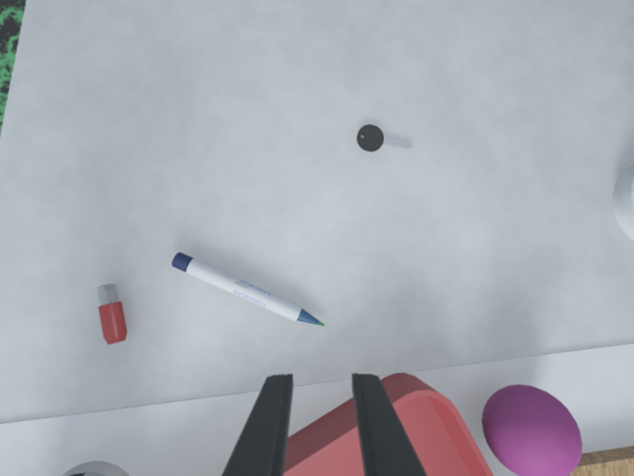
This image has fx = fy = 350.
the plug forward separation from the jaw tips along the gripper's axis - 16.1 centimetres
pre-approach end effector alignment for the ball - right: 14.9 centimetres / down: 12.7 centimetres
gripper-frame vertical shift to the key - up: 7.9 centimetres
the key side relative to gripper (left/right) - right
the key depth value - 32.4 centimetres
